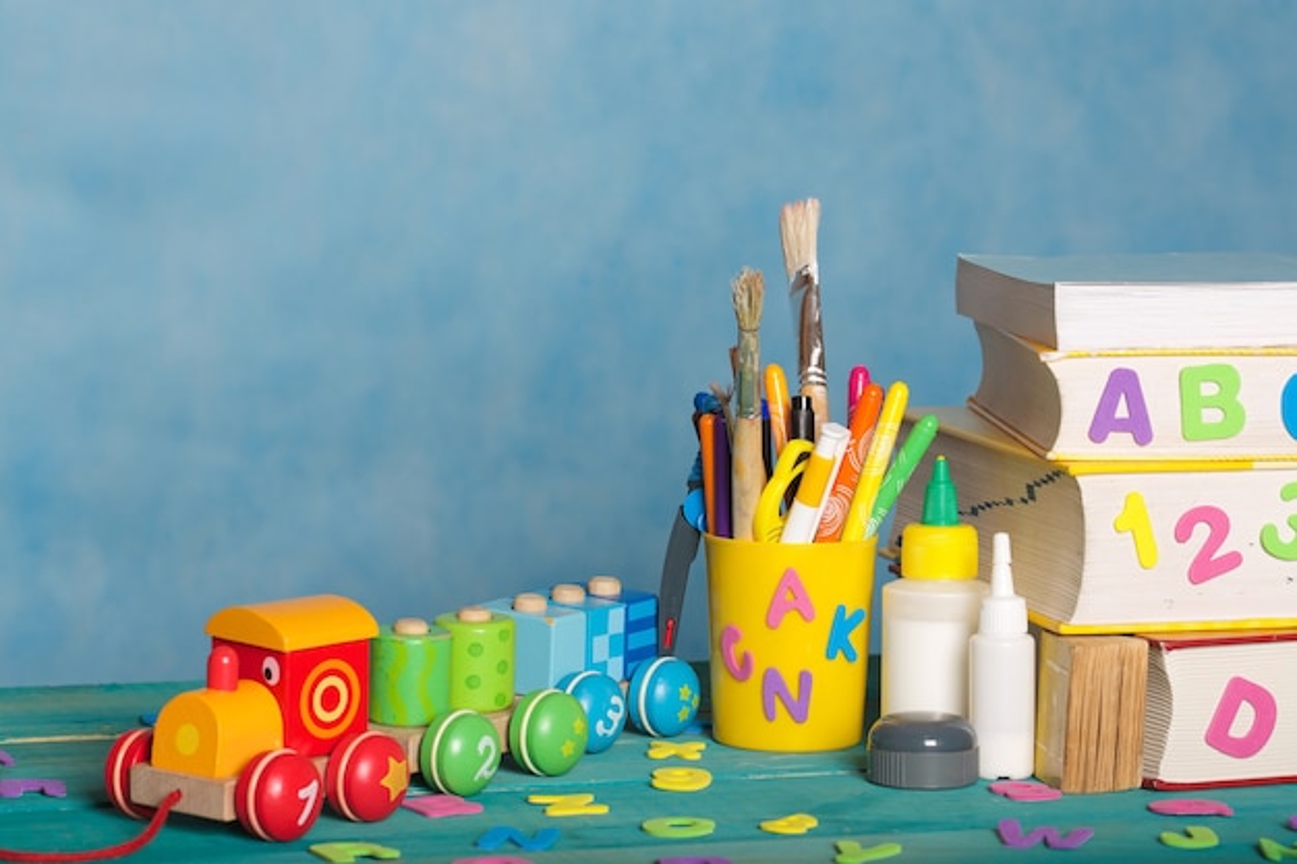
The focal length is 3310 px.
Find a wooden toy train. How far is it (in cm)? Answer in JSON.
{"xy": [398, 705], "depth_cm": 152.4}
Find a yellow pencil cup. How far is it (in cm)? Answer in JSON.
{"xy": [788, 643], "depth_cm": 160.9}
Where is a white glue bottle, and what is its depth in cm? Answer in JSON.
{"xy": [931, 608], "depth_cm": 158.6}
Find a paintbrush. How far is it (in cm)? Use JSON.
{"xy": [746, 405], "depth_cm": 160.3}
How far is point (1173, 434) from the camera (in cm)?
155.0
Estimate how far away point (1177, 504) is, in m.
1.544
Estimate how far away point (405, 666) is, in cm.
152.1
